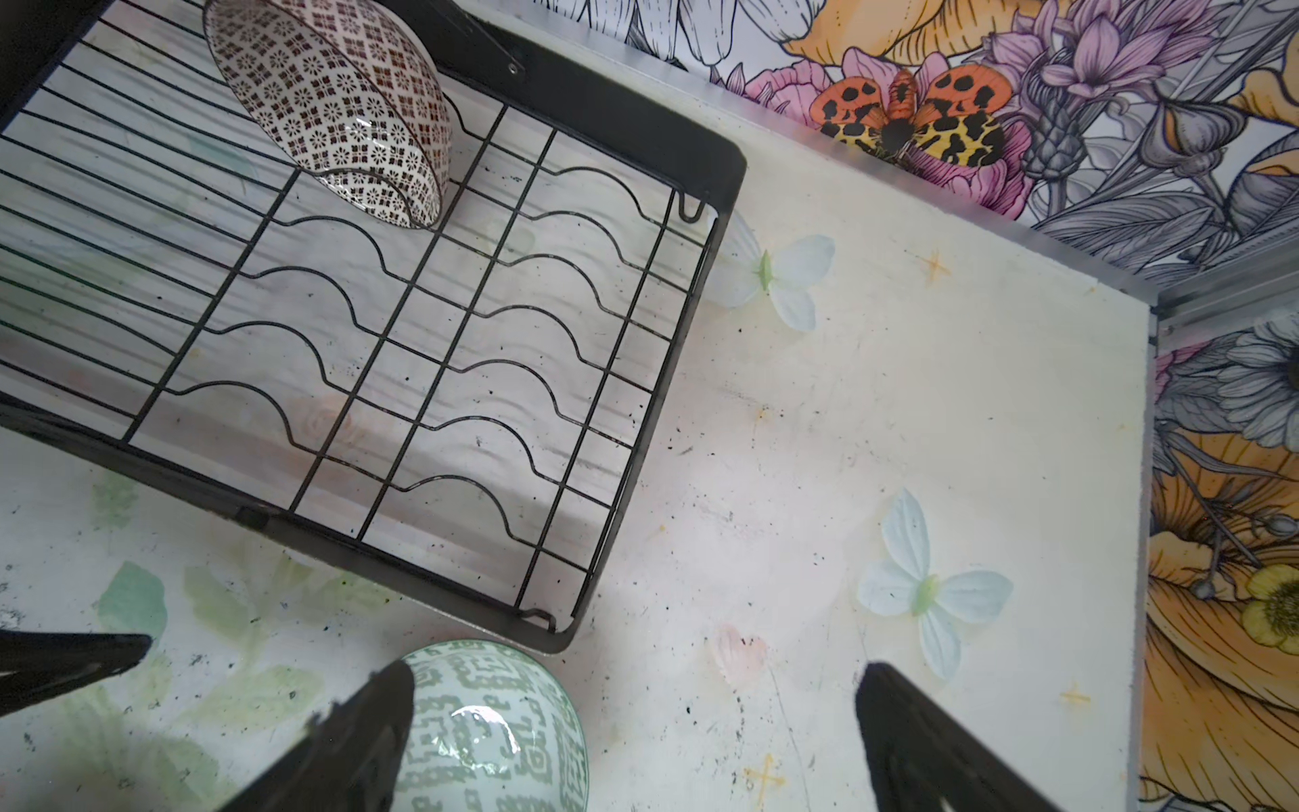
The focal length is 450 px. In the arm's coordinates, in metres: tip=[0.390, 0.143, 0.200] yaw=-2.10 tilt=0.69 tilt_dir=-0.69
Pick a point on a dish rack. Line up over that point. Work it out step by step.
Dish rack: at (394, 393)
Where the gripper would land: (591, 589)
Gap right in the image ≈ -0.121 m
Gap up in the image ≈ 0.109 m
Image right, in the arm's axes = (cos(yaw), sin(yaw)) = (cos(-2.10), sin(-2.10)) = (-0.505, -0.863)
Image up, in the arm's axes = (-sin(yaw), cos(yaw)) = (0.863, -0.505)
Move = gap right × image right + gap up × image up = -0.121 × (-0.505, -0.863) + 0.109 × (0.863, -0.505) = (0.155, 0.049) m
New position = tip + move = (0.390, 0.143) + (0.155, 0.049) = (0.545, 0.192) m
Distance to move = √(0.155² + 0.049²) = 0.163 m
Already lined up (within 0.02 m)? 0.163 ≥ 0.02, so no
